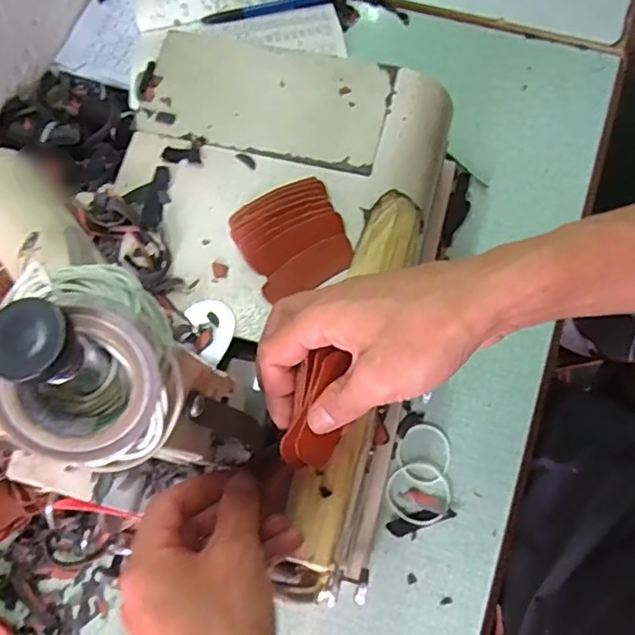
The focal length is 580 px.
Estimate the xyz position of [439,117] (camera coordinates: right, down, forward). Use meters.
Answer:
(0.089, -0.146, 0.423)

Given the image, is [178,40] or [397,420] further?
[397,420]

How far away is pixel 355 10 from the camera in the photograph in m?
0.601

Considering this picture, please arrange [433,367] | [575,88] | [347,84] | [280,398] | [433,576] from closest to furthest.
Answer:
[433,367]
[280,398]
[347,84]
[433,576]
[575,88]

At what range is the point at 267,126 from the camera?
41.5cm

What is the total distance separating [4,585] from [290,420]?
12.92 inches

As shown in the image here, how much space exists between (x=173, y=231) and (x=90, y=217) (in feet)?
0.184

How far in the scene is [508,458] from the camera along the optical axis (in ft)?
1.580

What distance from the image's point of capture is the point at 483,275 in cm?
26.2

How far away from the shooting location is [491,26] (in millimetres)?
586

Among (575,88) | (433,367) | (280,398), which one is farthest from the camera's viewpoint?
(575,88)

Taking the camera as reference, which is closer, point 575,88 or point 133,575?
point 133,575

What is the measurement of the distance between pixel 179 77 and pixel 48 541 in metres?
0.391

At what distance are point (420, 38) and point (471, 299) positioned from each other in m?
0.428

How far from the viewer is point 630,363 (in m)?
1.001

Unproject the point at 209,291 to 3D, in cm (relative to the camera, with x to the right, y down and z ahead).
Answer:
(-7.3, -1.7, 38.8)

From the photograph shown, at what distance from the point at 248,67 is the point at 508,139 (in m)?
0.268

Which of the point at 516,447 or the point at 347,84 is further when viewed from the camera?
the point at 516,447

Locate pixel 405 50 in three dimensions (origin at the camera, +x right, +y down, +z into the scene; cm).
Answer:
(8.9, -27.1, 58.7)

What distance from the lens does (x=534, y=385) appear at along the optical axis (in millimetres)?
494

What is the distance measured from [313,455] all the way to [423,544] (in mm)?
202

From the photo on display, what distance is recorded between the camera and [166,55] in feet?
1.435

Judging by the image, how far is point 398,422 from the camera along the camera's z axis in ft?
1.612
